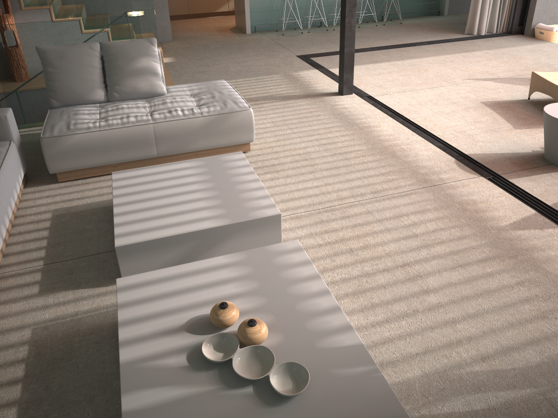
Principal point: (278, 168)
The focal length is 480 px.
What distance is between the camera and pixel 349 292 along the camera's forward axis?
247 centimetres

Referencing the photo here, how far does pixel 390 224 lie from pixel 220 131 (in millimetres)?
1552

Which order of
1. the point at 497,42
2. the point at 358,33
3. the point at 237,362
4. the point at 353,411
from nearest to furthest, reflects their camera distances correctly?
the point at 353,411 → the point at 237,362 → the point at 497,42 → the point at 358,33

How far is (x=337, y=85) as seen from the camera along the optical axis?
562 cm

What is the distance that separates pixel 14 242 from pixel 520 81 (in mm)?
5399

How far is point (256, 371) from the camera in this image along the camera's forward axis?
1.75m

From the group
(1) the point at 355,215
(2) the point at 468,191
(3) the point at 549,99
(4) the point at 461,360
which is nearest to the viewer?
(4) the point at 461,360

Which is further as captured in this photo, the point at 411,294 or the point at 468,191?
the point at 468,191

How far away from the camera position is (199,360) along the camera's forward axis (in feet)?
5.92

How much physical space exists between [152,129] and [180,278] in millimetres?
1702

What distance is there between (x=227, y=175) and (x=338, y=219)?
77 centimetres

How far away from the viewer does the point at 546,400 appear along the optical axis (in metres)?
1.89

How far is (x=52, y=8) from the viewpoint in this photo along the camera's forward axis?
6.11 meters

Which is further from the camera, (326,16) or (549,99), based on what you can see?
(326,16)

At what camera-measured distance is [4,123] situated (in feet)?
11.0

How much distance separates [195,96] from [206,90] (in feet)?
0.53

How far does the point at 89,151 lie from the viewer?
3.56 metres

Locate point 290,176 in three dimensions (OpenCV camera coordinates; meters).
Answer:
(0.08, 0.06, 3.63)

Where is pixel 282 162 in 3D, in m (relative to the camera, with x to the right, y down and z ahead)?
(0.03, -0.05, 3.85)

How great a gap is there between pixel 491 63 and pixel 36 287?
5.92 m

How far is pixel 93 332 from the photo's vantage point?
228cm

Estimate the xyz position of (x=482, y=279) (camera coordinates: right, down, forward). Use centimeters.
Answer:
(107, 58, 254)

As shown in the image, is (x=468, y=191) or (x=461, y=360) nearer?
(x=461, y=360)
